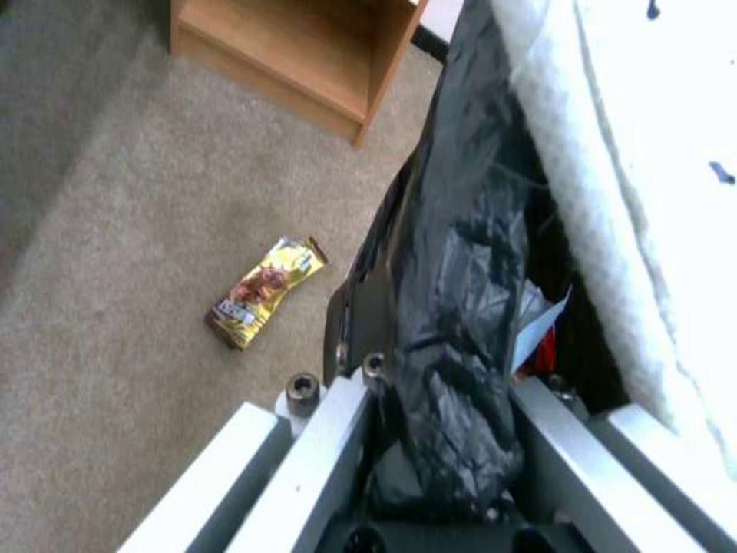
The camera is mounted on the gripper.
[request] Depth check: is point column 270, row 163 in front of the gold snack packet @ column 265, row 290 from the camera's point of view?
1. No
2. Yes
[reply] 1.
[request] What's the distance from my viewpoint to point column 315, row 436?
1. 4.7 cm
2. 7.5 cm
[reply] 2.
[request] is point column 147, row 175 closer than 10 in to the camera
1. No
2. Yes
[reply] 1.
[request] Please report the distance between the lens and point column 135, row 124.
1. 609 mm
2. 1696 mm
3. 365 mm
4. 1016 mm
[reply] 1.
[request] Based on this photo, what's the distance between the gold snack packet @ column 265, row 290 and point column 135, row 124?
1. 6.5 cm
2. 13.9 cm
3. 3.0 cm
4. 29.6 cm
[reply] 4.
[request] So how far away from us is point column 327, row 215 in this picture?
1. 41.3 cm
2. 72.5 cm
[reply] 2.
